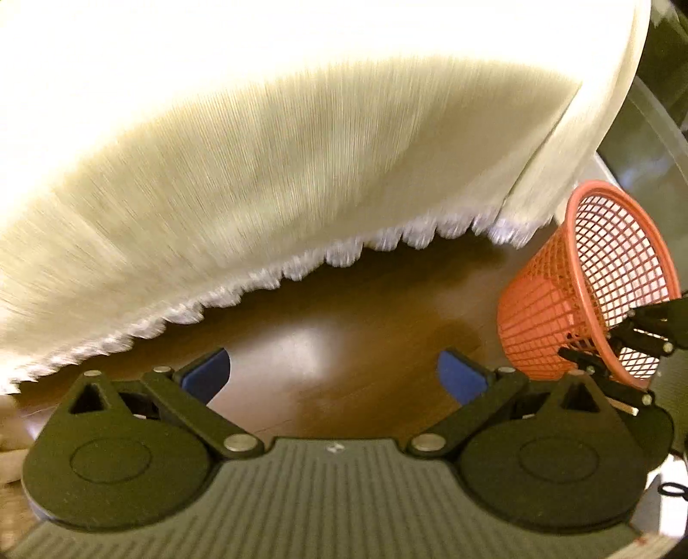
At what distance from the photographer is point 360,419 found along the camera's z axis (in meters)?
0.40

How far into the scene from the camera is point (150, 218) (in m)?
0.19

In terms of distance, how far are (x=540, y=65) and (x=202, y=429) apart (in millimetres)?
319

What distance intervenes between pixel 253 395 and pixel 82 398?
36.0cm

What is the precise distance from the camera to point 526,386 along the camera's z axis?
0.08 metres

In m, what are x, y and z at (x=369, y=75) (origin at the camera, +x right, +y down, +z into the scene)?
(0.019, -0.120, 0.162)

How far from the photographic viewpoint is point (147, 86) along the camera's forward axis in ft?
0.41

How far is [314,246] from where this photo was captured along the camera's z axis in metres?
0.33

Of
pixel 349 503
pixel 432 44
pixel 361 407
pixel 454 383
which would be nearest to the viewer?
pixel 349 503

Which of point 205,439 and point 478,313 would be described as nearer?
point 205,439

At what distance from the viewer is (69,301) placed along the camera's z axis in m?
0.21

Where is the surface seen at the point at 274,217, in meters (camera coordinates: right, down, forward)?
(-0.050, -0.047, 0.251)

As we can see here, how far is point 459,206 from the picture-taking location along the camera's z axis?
1.170 ft

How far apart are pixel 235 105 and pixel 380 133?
10.2 cm

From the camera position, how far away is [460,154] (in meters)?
0.26

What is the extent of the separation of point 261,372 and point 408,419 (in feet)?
0.70

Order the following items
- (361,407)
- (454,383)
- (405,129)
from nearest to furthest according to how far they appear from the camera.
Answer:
(454,383) < (405,129) < (361,407)

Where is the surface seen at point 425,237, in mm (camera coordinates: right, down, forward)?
(115, -51, 402)

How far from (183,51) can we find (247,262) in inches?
8.23

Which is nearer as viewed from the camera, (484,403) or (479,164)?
(484,403)

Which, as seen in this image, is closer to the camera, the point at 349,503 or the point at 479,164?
the point at 349,503

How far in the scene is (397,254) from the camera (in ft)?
1.56

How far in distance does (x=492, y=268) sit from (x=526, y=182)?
0.627 feet
